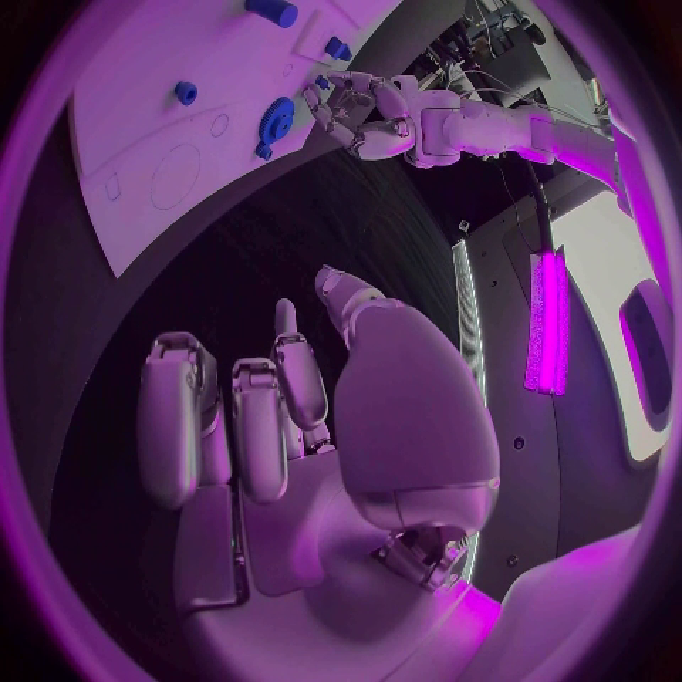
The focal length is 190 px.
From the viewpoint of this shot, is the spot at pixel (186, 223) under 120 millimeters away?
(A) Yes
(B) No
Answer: B
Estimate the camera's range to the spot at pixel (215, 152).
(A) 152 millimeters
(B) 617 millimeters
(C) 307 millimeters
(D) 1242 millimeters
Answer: A
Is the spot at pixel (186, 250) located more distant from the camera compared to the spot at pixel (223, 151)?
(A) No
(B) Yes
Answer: B
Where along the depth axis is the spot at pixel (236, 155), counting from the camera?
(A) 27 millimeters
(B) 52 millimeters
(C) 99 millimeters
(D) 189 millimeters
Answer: D
